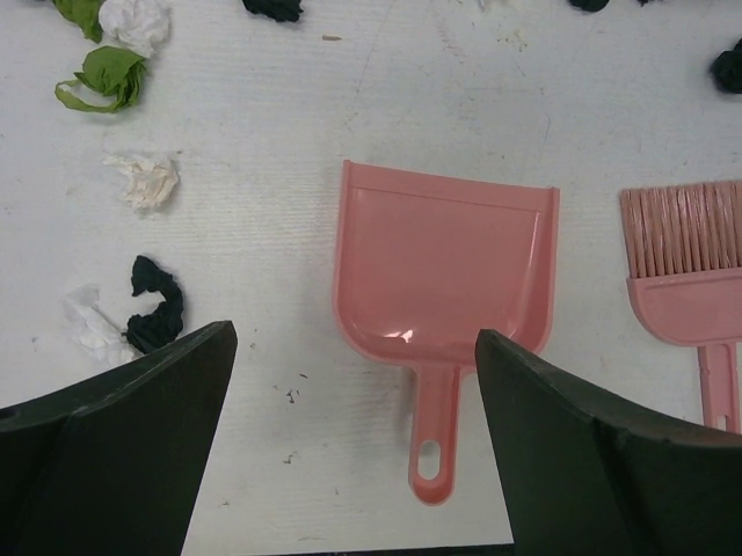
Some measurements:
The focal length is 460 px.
1. Judging by the image, which way, down or up, should the pink brush at <681, 231> go to reach the handle at <436, 404>?
Down.
2. Which way — right or left — should the gripper move to line up with the handle at <436, 404>?
Right.
3. hand right of the pink brush at <681, 231>?
No.
4. Imagine someone sliding the pink dustpan at <446, 260> over to the pink brush at <681, 231>. Right or left, in the image?
Right.
5. Which way does the handle at <436, 404> have to go in the picture to reach the pink dustpan at <446, 260>? Up or down?
Up.
